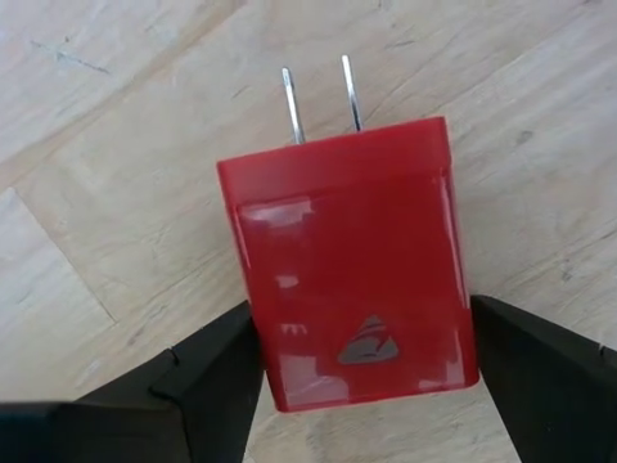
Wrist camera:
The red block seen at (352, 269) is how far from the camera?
Depth: 8.1 centimeters.
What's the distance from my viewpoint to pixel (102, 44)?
Estimated at 10.8 centimeters.
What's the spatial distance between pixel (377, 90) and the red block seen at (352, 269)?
It's about 4.7 centimeters.
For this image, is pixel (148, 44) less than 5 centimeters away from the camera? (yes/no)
no
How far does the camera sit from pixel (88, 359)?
About 12.4 centimeters from the camera.
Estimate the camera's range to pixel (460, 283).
Roughly 8.1 centimeters from the viewpoint.
